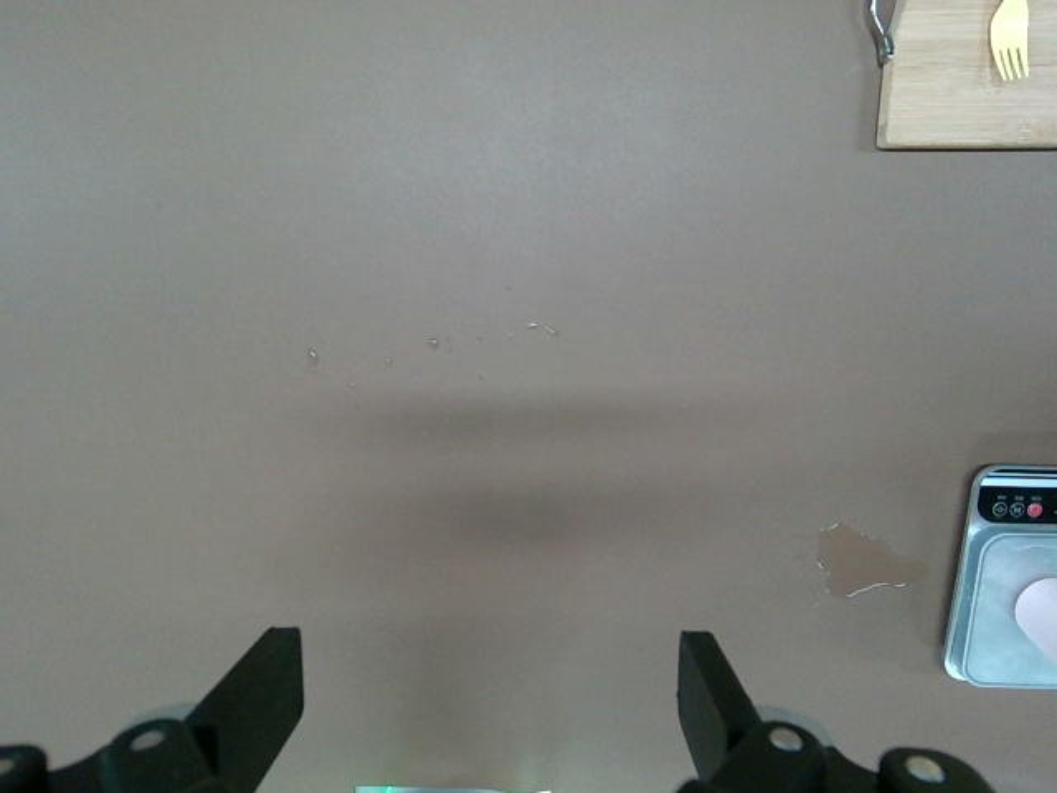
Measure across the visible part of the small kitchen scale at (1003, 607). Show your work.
Actual size ~ 19.7 cm
Edge pixels: (1000, 466), (1000, 686)
Apparent size = 686 - 466 = 220 px
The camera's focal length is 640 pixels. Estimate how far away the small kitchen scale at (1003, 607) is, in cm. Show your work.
Depth = focal length * actual size / apparent size = 640 * 19.7 / 220 = 57.3 cm
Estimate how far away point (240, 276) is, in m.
0.525
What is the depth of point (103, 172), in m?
0.508
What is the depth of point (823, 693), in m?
0.604
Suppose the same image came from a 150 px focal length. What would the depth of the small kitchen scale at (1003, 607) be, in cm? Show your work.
Depth = focal length * actual size / apparent size = 150 * 19.7 / 220 = 13.4 cm
